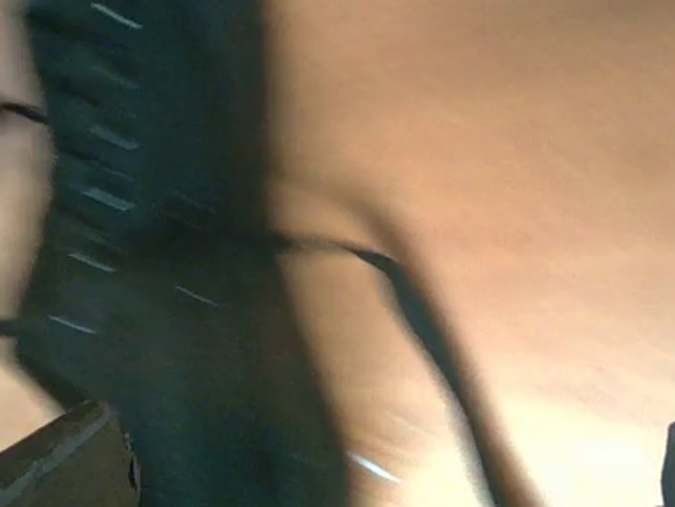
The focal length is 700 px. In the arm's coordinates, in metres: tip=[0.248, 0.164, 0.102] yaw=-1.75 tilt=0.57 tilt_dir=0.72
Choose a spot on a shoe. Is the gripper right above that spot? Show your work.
Shoe: pixel (158, 319)
Going straight down, the gripper lands at: (563, 290)
Error right in the image ≈ -0.094 m
Error up in the image ≈ -0.009 m
Image right, in the arm's axes = (cos(yaw), sin(yaw)) = (cos(-1.75), sin(-1.75)) = (-0.178, -0.984)
Image up, in the arm's axes = (-sin(yaw), cos(yaw)) = (0.984, -0.178)
Move = error right × image right + error up × image up = -0.094 × (-0.178, -0.984) + (-0.009) × (0.984, -0.178) = (0.008, 0.094) m
New position = tip + move = (0.248, 0.164) + (0.008, 0.094) = (0.256, 0.258) m
Distance to move = √(0.008² + 0.094²) = 0.094 m
Lined up (within 0.02 m)? 0.094 ≥ 0.02, so no
